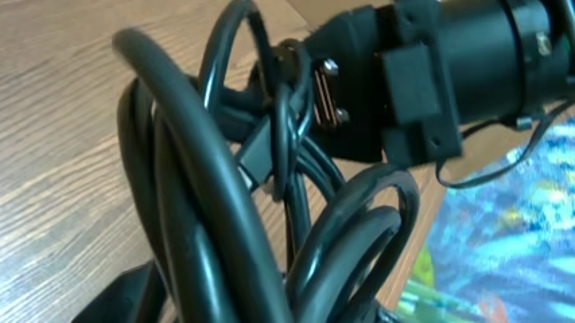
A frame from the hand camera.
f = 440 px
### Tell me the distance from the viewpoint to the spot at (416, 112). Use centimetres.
16.1 cm

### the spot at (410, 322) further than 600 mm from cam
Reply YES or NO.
YES

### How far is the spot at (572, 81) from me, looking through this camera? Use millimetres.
171 mm

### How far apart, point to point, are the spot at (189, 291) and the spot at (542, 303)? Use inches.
42.8 in

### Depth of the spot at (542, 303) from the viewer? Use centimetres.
94.4 cm

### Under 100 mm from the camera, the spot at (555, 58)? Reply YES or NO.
NO

